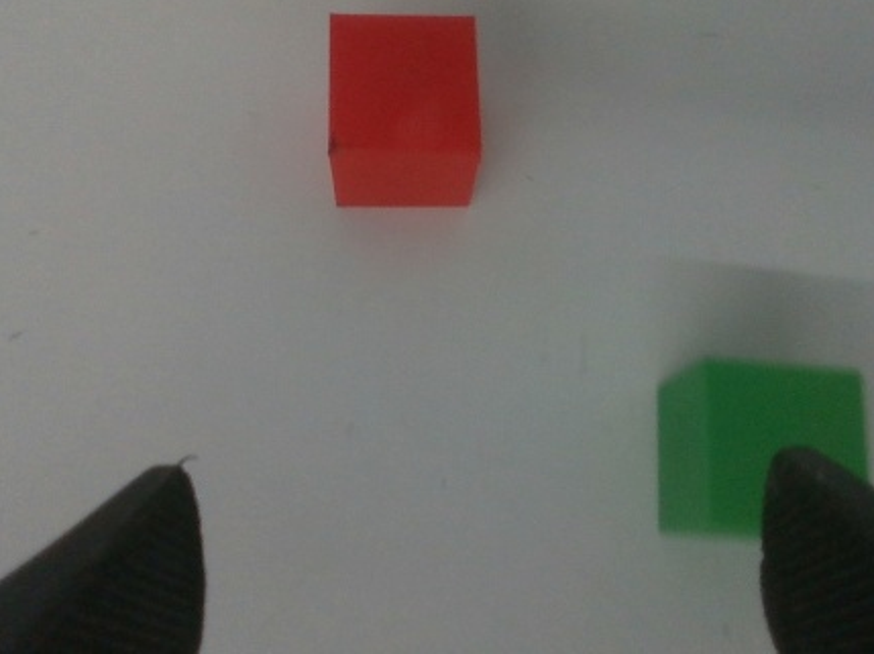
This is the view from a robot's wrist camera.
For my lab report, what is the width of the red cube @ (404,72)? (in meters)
0.046 m
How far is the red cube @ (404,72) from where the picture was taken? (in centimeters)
29.3 cm
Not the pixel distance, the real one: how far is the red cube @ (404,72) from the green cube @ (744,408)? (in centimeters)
14.7 cm
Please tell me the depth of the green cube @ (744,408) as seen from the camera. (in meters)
0.273 m
